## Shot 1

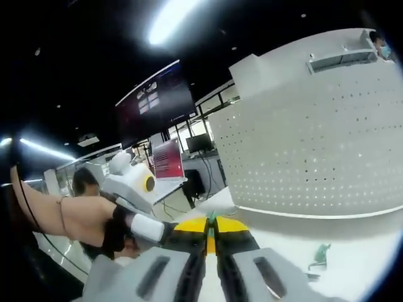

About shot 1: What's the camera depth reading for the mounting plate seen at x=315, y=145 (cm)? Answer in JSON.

{"value_cm": 23.5}

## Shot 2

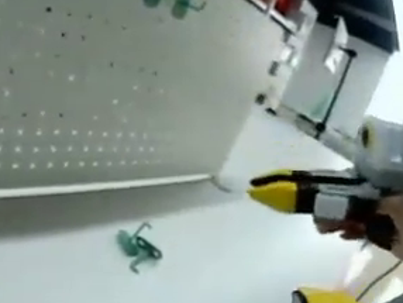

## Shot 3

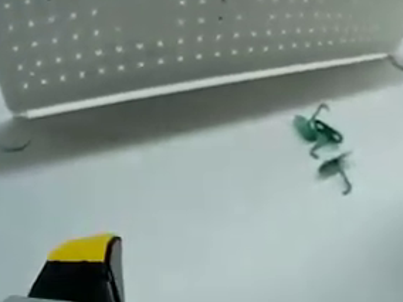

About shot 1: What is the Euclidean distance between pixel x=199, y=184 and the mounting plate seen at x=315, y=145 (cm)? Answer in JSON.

{"value_cm": 250.5}

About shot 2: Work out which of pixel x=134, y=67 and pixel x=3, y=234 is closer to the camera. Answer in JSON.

{"value": "pixel x=3, y=234"}

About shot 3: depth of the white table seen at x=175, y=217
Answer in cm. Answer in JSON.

{"value_cm": 28.3}

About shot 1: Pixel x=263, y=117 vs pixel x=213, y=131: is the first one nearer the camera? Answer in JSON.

{"value": true}

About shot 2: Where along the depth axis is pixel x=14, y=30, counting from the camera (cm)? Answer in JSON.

{"value_cm": 25.2}

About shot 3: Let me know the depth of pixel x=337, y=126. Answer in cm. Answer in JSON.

{"value_cm": 37.0}

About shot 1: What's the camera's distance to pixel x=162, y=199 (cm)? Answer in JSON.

{"value_cm": 58.0}

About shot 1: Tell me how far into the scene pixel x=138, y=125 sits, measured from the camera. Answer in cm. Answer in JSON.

{"value_cm": 72.5}

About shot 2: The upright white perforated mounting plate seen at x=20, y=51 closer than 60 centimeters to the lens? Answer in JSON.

{"value": true}

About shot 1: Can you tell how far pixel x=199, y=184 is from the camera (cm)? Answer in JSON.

{"value_cm": 262.0}

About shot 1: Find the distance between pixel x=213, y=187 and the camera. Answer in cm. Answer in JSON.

{"value_cm": 254.9}

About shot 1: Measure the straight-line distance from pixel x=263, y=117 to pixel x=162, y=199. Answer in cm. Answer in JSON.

{"value_cm": 54.3}

